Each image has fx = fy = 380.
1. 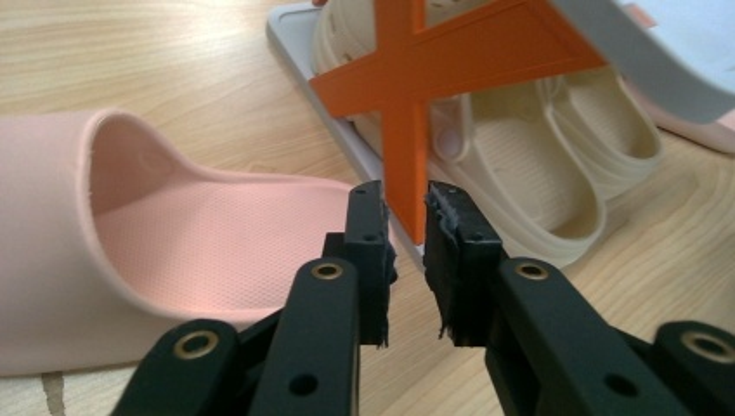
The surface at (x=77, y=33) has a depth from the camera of 10.1 in.
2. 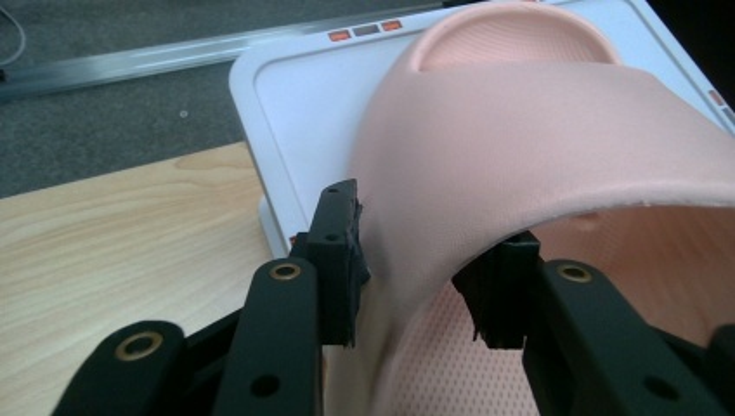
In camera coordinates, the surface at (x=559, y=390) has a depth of 2.8 in.
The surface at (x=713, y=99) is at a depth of 7.8 in.
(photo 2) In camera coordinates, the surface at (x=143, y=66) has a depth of 42.1 in.
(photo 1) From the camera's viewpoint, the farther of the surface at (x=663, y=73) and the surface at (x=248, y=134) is the surface at (x=248, y=134).
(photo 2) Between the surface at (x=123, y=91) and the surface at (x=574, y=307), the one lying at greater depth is the surface at (x=123, y=91).
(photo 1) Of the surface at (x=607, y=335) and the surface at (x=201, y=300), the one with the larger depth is the surface at (x=201, y=300).
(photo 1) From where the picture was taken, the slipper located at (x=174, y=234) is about 7.5 in away.
